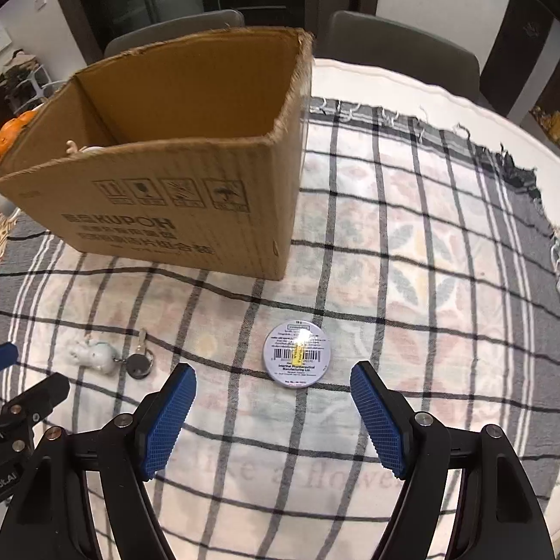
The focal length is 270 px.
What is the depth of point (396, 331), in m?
0.205
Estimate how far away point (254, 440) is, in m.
0.186
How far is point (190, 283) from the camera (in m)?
0.226
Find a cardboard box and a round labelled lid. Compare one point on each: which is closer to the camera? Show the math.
Cardboard box: at (202, 119), depth ≈ 21.6 cm
Round labelled lid: at (297, 349), depth ≈ 18.8 cm
Comparison: 18.8 < 21.6
Closer to the camera: round labelled lid
